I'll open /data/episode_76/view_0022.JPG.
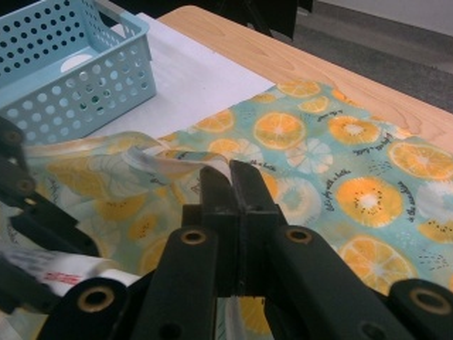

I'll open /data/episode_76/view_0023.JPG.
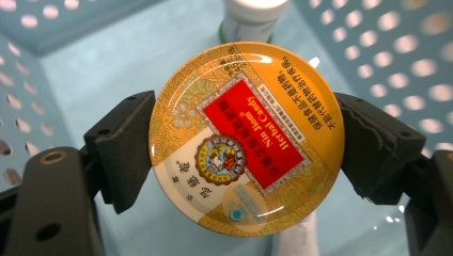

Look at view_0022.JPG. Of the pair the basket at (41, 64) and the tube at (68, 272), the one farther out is the basket.
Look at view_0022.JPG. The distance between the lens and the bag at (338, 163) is 285 millimeters.
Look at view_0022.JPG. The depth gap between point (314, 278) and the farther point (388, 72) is 1318 millimeters.
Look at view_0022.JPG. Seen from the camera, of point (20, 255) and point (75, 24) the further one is point (75, 24).
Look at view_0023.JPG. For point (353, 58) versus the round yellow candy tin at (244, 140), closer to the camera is the round yellow candy tin at (244, 140).
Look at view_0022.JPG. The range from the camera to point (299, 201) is 265 millimeters.
